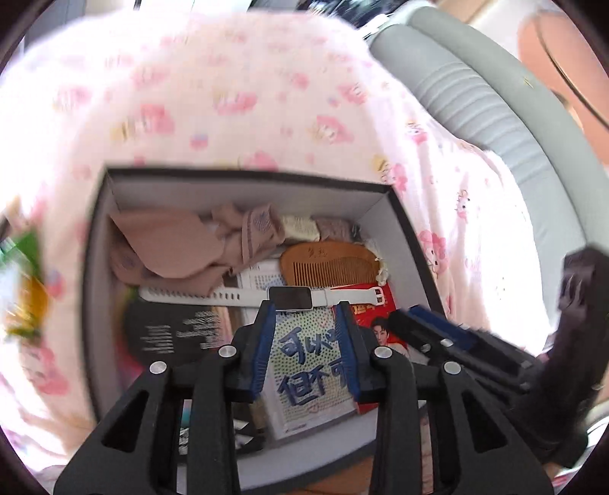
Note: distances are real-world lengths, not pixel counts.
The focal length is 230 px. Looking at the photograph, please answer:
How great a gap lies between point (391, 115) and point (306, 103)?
0.220 m

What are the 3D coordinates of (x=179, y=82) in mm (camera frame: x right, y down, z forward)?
(-233, -313, 314)

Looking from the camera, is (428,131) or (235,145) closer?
(235,145)

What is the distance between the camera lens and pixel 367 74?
0.550 metres

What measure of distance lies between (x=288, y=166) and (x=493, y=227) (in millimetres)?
440

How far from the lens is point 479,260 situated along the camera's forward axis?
35.8 cm

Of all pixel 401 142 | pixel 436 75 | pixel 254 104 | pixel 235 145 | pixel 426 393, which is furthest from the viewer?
pixel 436 75

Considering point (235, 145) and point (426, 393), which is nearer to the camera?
point (426, 393)

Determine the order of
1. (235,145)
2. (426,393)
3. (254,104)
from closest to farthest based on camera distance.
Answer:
(426,393), (235,145), (254,104)

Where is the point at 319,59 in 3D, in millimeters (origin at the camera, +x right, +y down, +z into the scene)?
(49, -564, 530)

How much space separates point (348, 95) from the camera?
18.79 inches

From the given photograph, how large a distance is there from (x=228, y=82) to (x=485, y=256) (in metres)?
0.620

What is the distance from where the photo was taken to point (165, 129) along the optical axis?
0.873ft

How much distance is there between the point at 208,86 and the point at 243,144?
0.596ft

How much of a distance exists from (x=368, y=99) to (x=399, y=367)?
0.602 m

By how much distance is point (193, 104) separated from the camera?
0.308 meters

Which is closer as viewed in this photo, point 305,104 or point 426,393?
point 426,393

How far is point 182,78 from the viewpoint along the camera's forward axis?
32.2cm

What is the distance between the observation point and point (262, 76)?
0.416 meters

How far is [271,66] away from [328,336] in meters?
0.602

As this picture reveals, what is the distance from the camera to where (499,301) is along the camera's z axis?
32.7cm

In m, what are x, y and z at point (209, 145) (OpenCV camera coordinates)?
(-0.132, -0.145, 0.291)

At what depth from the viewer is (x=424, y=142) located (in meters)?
0.456
